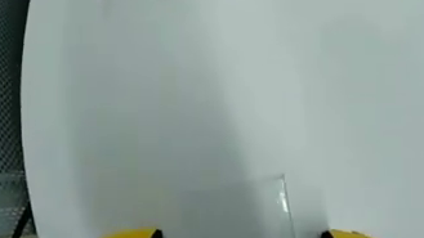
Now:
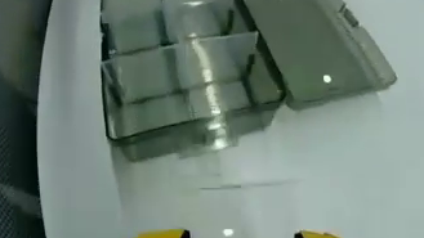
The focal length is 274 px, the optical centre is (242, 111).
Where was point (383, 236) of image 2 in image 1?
[408, 56]
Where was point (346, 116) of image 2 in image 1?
out of view
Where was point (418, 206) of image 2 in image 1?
out of view
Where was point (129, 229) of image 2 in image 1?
[104, 21]
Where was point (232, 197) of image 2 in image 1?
out of view
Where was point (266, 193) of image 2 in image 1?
out of view
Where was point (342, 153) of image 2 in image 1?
out of view
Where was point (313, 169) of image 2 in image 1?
out of view
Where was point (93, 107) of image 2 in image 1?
out of view
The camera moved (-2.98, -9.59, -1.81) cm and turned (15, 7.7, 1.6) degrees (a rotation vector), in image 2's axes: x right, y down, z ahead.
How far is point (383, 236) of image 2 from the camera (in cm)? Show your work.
Same point in image 1: (408, 56)
Lens distortion: too large to triangulate
Estimated depth ≈ 18.0 cm
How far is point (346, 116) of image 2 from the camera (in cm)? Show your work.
Same point in image 1: out of view, so can't triangulate
Estimated depth ≈ 22.8 cm
